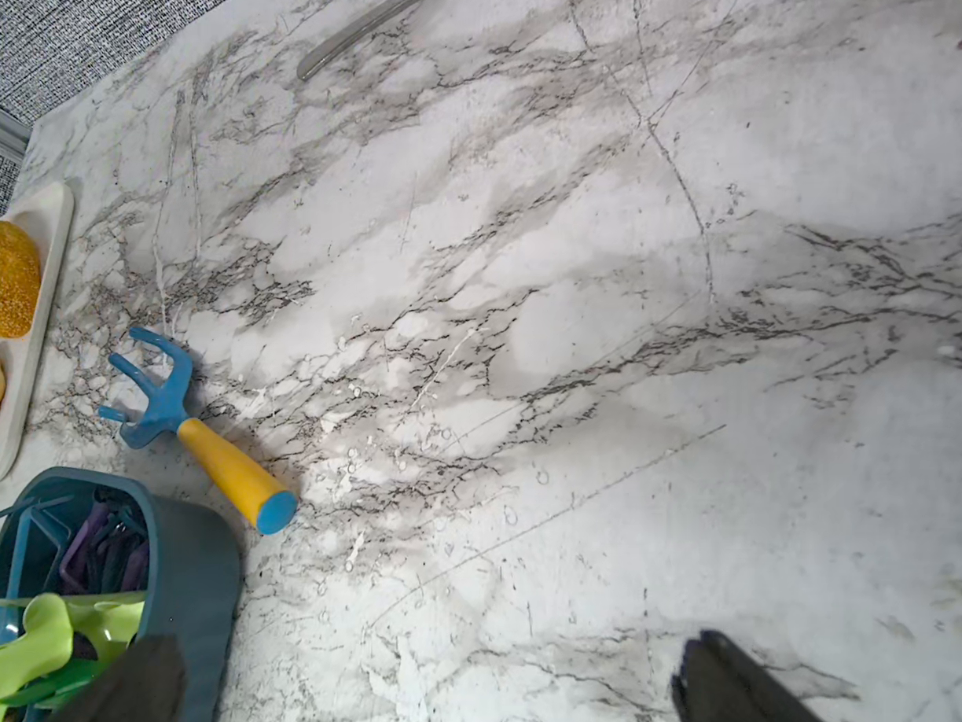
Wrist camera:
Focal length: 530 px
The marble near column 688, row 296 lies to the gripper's right.
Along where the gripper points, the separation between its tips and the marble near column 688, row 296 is 15.8 centimetres.
